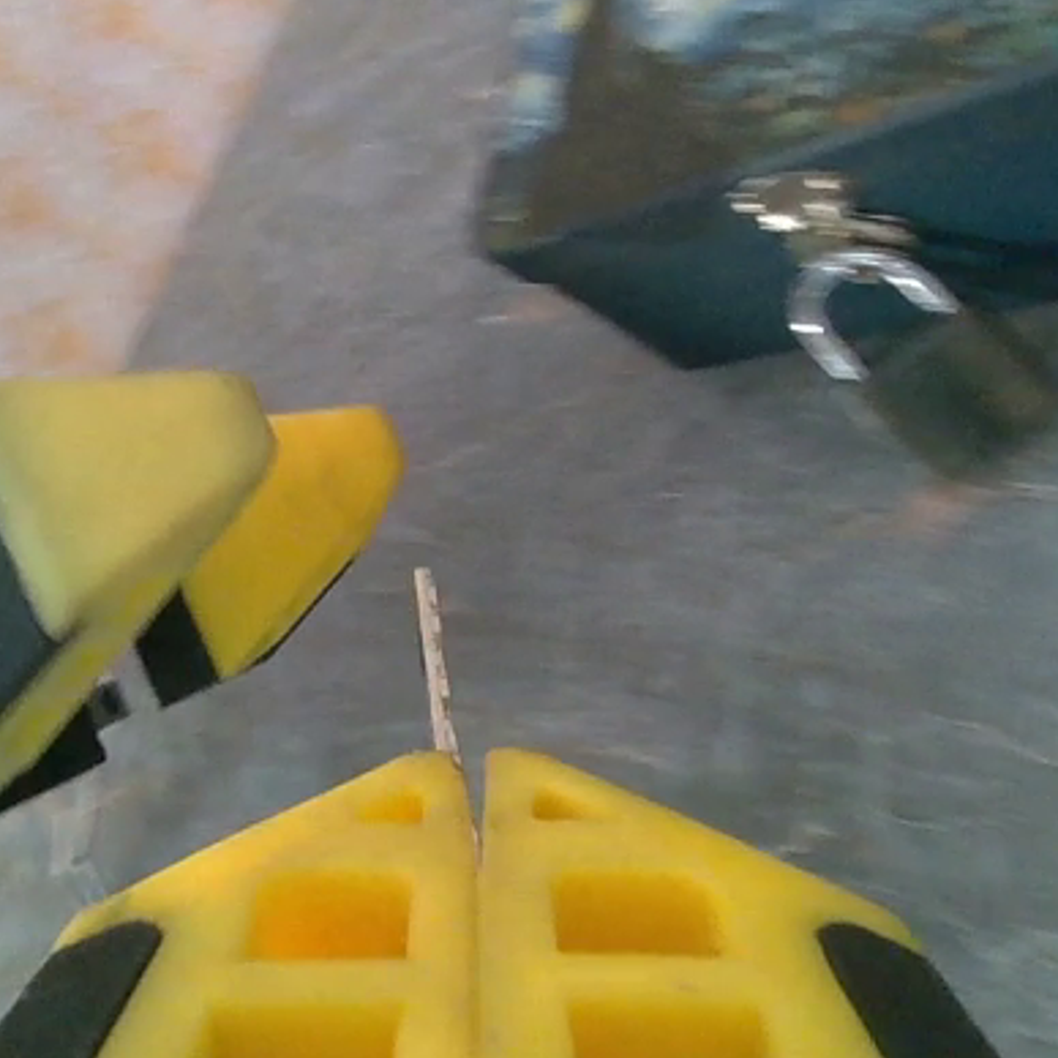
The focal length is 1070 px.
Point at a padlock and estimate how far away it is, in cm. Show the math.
Pixel: (961, 388)
Edge pixels: (811, 262), (1024, 441)
Size in pixels = sqrt((1024 - 811)^2 + (441 - 262)^2) = 278 px
Physical size: about 5.7 cm
Distance = focal length * physical size / size in pixels = 1070 * 5.7 / 278 = 21.9 cm
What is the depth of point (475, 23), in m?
0.477
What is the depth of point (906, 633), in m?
0.218
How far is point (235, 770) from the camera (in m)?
0.386
